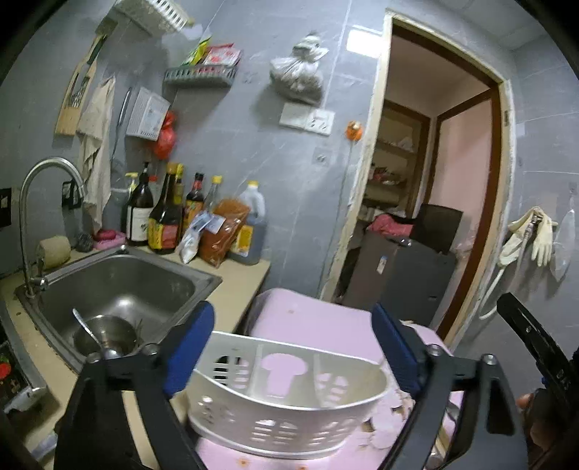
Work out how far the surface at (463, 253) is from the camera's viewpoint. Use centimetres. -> 103.0 centimetres
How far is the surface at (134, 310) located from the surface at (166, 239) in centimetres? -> 23.4 centimetres
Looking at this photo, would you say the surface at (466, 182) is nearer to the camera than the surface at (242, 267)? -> Nope
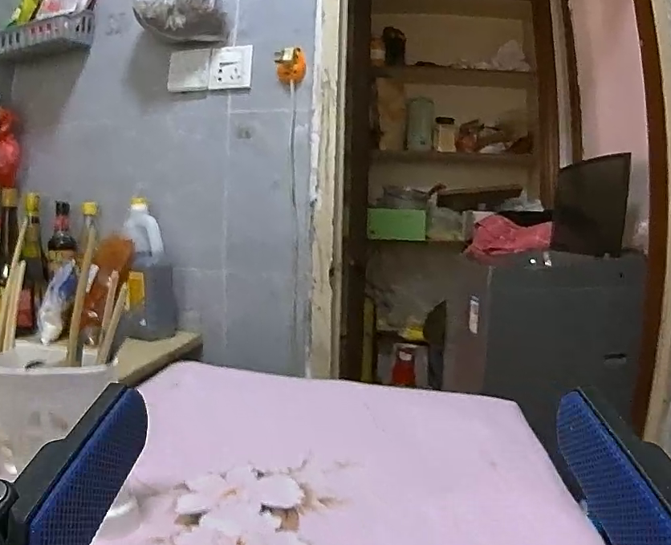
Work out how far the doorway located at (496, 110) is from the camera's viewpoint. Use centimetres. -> 208.1 centimetres
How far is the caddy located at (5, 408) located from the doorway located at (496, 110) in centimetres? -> 220.7 centimetres
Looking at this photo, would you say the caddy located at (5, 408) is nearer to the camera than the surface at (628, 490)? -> Nope
